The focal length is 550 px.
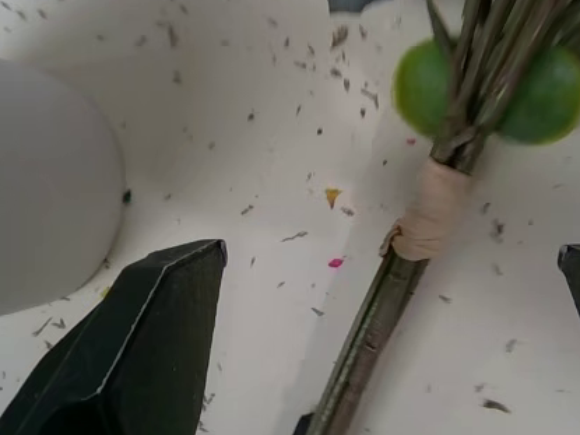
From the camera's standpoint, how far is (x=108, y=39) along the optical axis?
0.621ft

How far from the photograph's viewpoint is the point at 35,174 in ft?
0.470

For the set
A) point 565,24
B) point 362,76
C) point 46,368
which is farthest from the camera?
point 362,76

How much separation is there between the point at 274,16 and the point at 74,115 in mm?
67

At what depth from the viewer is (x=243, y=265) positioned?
18.1 centimetres

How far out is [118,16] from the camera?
0.621 ft

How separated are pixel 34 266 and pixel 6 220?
2.2cm

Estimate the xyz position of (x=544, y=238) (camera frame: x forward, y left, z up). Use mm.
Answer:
(154, -74, -6)

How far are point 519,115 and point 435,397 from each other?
8.9 cm

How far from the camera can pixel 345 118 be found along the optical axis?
0.168 metres

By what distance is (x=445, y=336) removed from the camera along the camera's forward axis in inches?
6.47

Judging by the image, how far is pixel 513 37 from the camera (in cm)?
12.3

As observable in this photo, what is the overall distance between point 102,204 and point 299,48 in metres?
0.077

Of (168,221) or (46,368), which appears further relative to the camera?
(168,221)

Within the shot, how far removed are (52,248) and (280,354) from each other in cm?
7.4

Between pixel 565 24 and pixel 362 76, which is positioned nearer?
pixel 565 24

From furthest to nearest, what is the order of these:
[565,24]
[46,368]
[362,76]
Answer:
[362,76] → [565,24] → [46,368]

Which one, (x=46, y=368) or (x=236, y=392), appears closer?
(x=46, y=368)

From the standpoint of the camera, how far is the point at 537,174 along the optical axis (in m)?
0.154

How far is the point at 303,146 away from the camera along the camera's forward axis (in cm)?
17.1

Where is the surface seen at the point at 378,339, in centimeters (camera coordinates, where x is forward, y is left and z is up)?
(15.1, -2.4, -3.3)

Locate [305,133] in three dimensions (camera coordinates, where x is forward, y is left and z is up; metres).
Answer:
(0.171, -0.005, 0.026)

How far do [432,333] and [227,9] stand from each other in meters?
0.120
